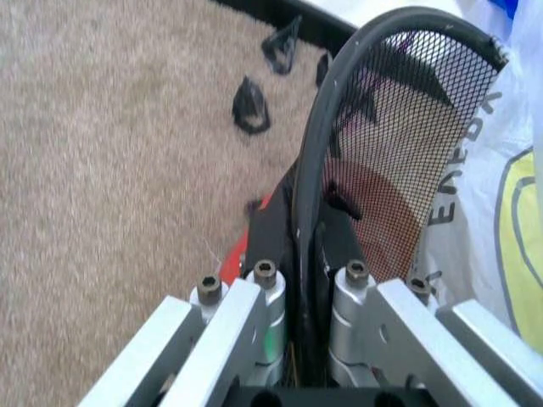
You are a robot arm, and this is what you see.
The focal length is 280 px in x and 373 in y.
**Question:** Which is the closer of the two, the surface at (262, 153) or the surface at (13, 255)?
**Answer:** the surface at (13, 255)

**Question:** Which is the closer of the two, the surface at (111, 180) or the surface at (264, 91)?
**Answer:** the surface at (111, 180)

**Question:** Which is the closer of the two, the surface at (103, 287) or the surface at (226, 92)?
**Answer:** the surface at (103, 287)

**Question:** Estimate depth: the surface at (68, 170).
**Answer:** 29.9 centimetres

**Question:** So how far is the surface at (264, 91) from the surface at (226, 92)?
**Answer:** 5.9 centimetres

